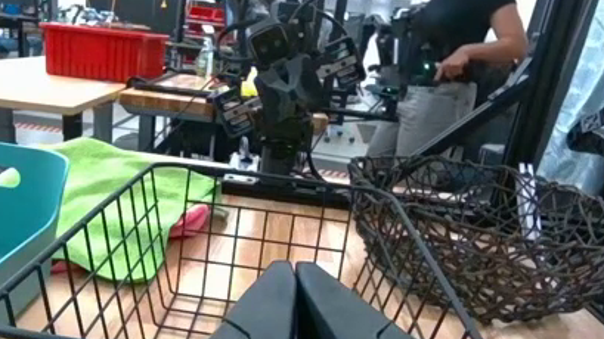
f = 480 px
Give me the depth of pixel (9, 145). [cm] 41.7cm.
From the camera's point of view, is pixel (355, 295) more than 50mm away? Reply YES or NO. YES.
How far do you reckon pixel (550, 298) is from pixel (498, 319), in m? 0.052m.
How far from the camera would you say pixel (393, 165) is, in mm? 696mm.
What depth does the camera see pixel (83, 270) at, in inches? 17.6in.
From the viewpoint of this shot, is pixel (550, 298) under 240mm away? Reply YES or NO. NO.
